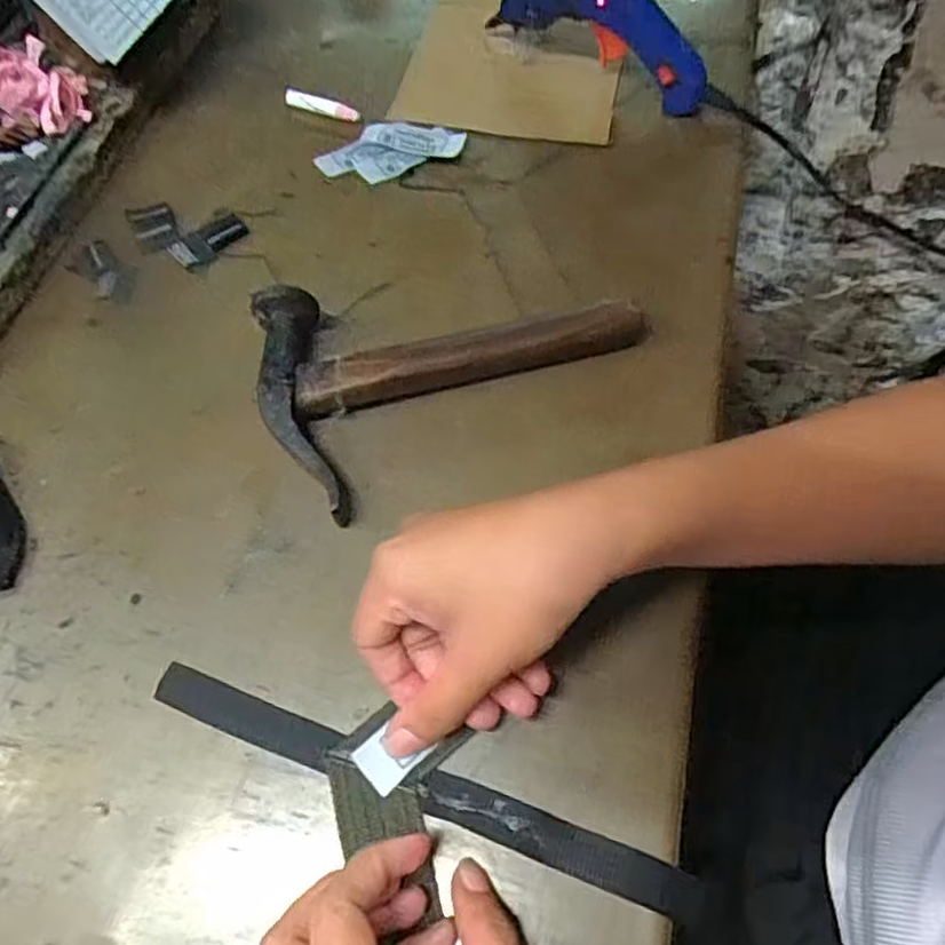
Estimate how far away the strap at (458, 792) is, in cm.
28.7
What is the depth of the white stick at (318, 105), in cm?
46.3
